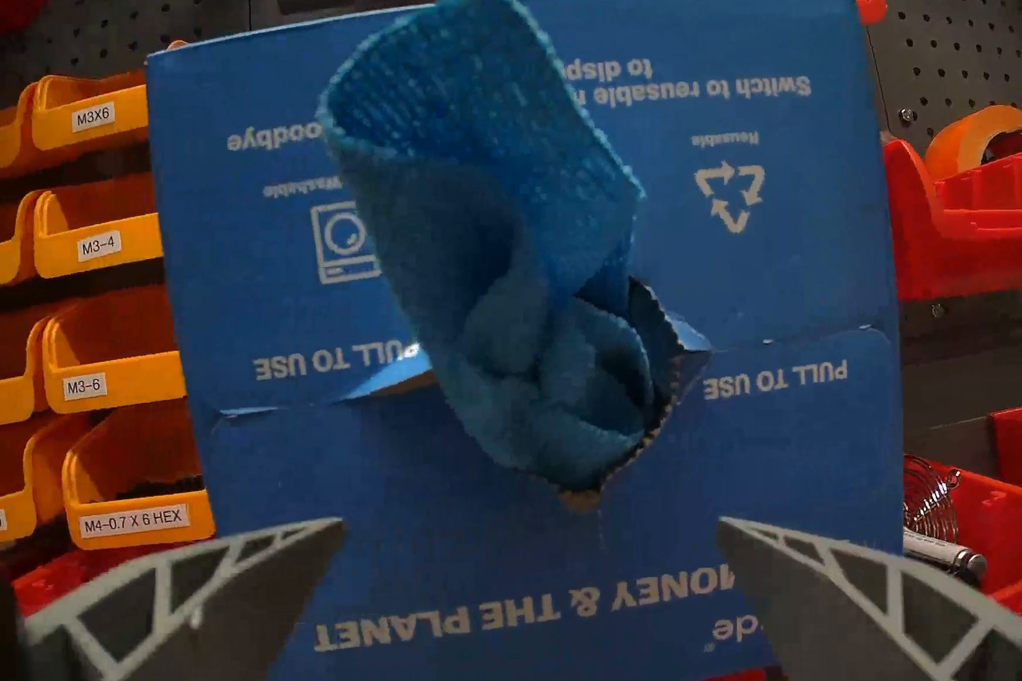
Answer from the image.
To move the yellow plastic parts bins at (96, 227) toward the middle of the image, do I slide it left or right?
right
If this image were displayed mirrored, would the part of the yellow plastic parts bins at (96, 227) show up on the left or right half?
right
